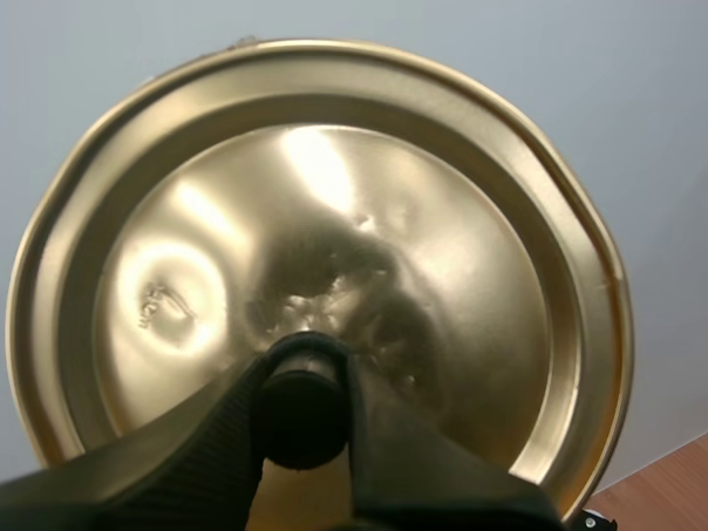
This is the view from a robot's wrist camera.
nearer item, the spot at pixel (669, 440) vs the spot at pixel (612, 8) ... the spot at pixel (612, 8)
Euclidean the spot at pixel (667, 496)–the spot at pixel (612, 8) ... 56.3 cm
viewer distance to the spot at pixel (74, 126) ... 30.3 cm
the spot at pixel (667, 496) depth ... 56.0 cm
